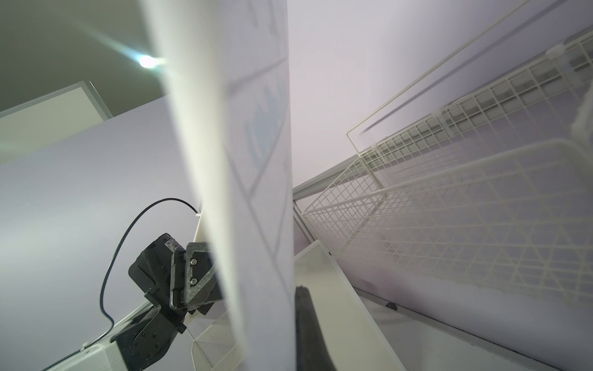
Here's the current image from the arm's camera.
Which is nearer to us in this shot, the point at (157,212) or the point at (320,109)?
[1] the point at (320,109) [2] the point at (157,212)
[1] the point at (320,109)
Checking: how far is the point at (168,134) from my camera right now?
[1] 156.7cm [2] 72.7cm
[2] 72.7cm
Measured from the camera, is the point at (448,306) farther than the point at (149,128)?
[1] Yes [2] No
[2] No
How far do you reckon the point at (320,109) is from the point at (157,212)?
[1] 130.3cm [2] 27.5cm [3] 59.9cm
[3] 59.9cm
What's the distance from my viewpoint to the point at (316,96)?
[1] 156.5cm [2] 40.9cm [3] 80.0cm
[2] 40.9cm
